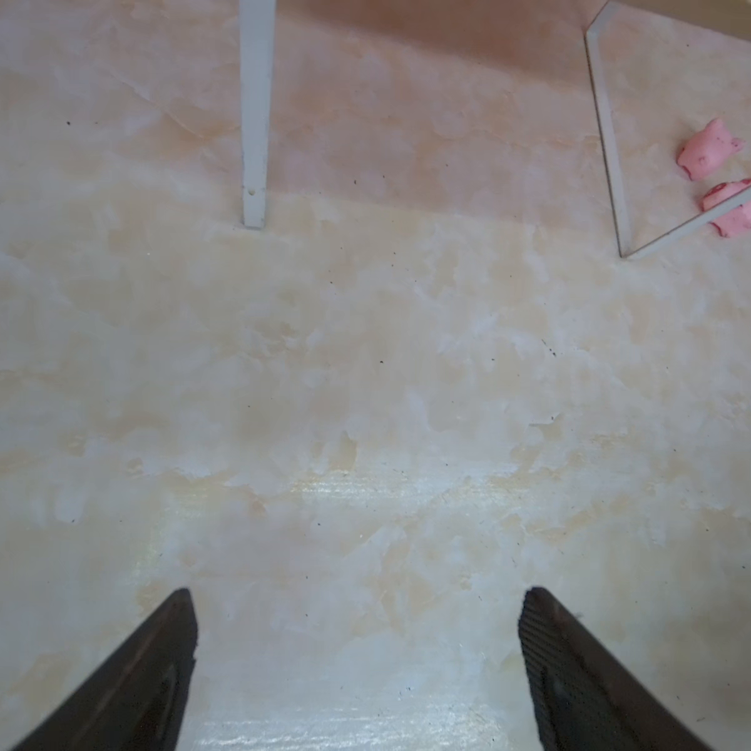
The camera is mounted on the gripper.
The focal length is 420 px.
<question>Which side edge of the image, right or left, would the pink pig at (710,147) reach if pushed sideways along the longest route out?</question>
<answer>left</answer>
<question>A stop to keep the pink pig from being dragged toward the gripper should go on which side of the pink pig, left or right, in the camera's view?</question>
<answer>left</answer>
